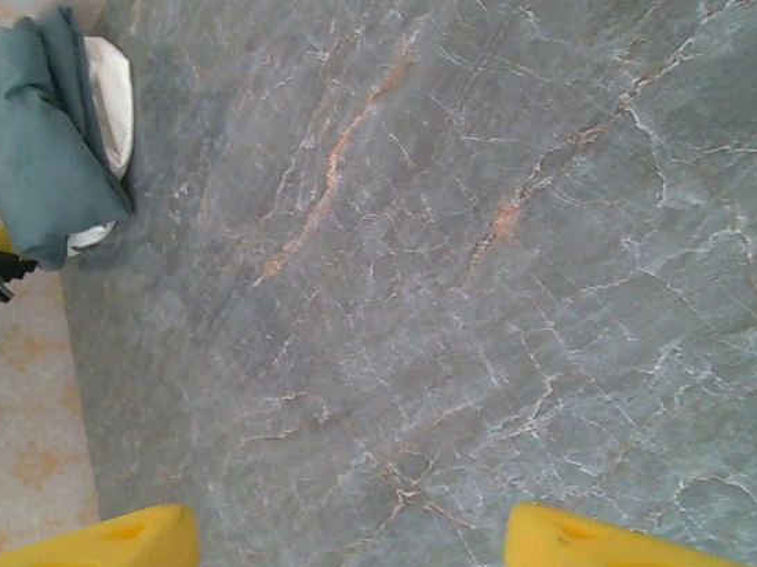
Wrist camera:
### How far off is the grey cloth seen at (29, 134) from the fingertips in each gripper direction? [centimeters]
left: 24.8 / up: 2.5 / forward: 36.9

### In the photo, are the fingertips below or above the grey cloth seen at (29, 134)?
below

